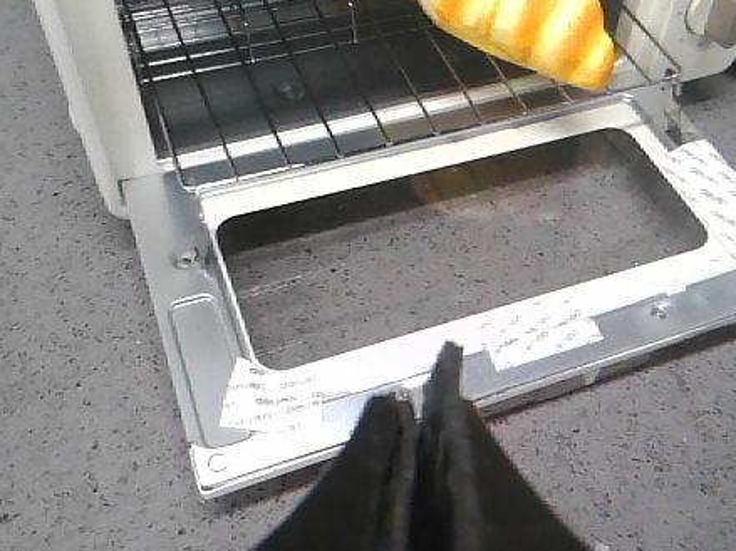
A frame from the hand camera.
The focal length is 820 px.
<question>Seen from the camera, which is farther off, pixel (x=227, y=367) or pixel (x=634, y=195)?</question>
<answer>Pixel (x=634, y=195)</answer>
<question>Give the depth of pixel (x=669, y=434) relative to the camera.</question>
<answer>13.8 inches</answer>
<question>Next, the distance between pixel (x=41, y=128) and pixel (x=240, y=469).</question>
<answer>10.5 inches</answer>
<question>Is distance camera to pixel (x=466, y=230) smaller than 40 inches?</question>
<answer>Yes</answer>
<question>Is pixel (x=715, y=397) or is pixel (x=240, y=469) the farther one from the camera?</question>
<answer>Pixel (x=715, y=397)</answer>
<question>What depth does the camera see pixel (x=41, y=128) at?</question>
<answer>18.8 inches</answer>
